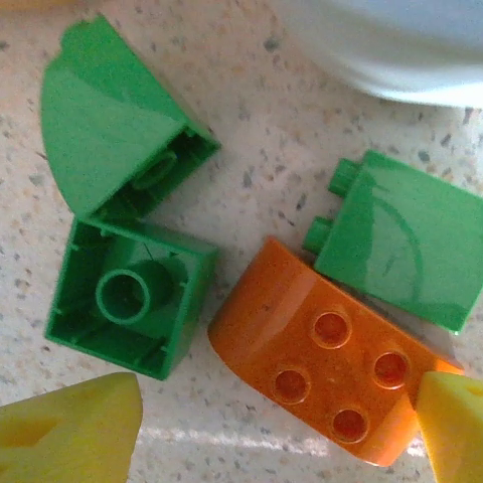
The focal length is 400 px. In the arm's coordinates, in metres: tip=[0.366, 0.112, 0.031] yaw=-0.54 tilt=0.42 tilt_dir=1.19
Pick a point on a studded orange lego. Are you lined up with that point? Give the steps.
Studded orange lego: at (302, 341)
Where the gripper would land: (279, 391)
Gap right in the image: about 0.006 m
Gap up in the image: about 0.012 m
Image right, in the arm's axes = (cos(yaw), sin(yaw)) = (cos(-0.54), sin(-0.54)) = (0.858, -0.514)
Image up, in the arm's axes = (-sin(yaw), cos(yaw)) = (0.514, 0.858)
Move = gap right * image right + gap up * image up = 0.006 * (0.858, -0.514) + 0.012 * (0.514, 0.858) = (0.011, 0.007) m
Target = tip + move = (0.366, 0.112) + (0.011, 0.007) = (0.377, 0.119) m
Distance to move = sqrt(0.011^2 + 0.007^2) = 0.013 m
Lined up (within 0.02 m)? 0.013 < 0.02, so yes
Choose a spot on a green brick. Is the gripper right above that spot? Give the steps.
Green brick: at (416, 242)
Where the gripper would land: (279, 391)
Gap right in the image: about 0.033 m
Gap up in the image: about 0.035 m
Image right, in the arm's axes = (cos(yaw), sin(yaw)) = (cos(-0.54), sin(-0.54)) = (0.858, -0.514)
Image up, in the arm's axes = (-sin(yaw), cos(yaw)) = (0.514, 0.858)
Move = gap right * image right + gap up * image up = 0.033 * (0.858, -0.514) + 0.035 * (0.514, 0.858) = (0.046, 0.013) m
Target = tip + move = (0.366, 0.112) + (0.046, 0.013) = (0.412, 0.125) m
Distance to move = sqrt(0.046^2 + 0.013^2) = 0.048 m
Lined up (within 0.02 m)? 0.048 >= 0.02, so no
